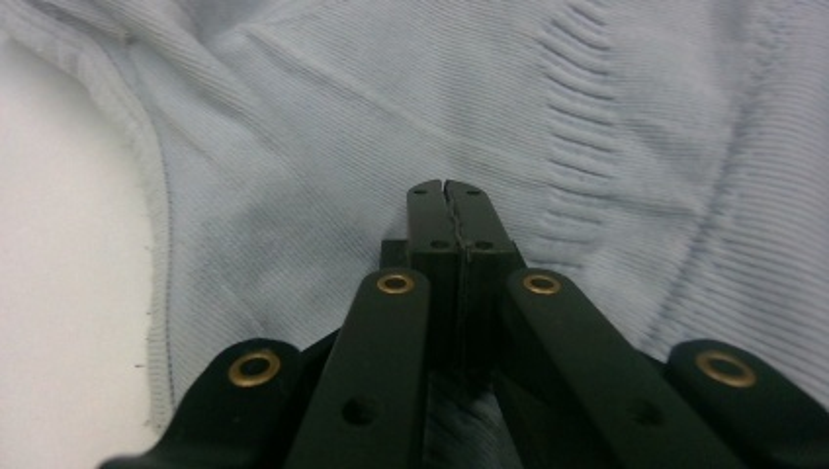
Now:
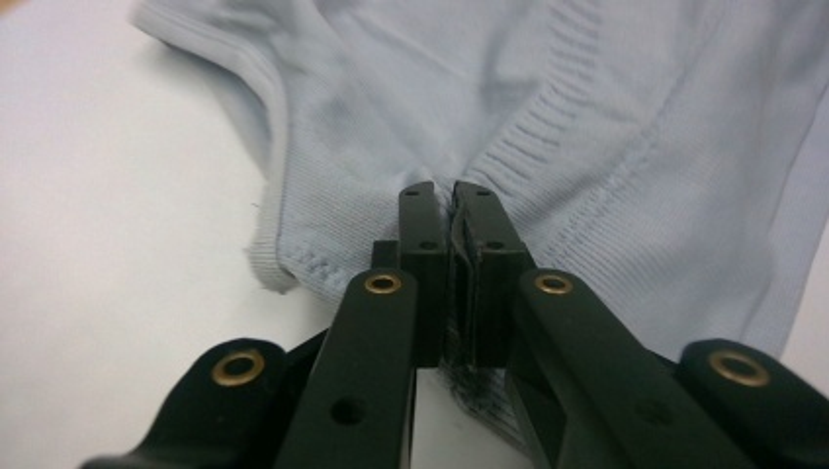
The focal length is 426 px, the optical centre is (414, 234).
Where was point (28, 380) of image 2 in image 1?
out of view
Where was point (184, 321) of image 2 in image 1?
[56, 402]
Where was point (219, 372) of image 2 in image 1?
on the gripper
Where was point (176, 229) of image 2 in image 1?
[38, 273]
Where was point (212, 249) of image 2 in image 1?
[89, 297]
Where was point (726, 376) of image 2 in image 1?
on the gripper
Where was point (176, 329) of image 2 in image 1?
[46, 415]
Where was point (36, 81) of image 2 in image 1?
out of view
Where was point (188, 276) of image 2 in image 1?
[58, 338]
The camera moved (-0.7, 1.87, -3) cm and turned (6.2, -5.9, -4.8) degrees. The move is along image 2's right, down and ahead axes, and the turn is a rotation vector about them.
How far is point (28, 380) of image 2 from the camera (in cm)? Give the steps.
Same point in image 1: out of view, so can't triangulate
Depth ≈ 14.0 cm
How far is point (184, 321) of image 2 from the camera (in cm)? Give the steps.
Same point in image 1: (56, 402)
Lens distortion: small
Without the rotation = (56, 402) rotated by (-6.2, 5.9, 4.8) degrees = (98, 413)
Parallax in y = 413 − 321 = 92 px
Pixels from centre = 413 − 234 = 179 px
Depth = (focal length × move down − pixels from centre × move ahead) / parallax = (426 × 1.87 − 179 × (-3)) / 92 = (796.62 − (-537)) / 92 = 1333.62 / 92 = 14.5 cm
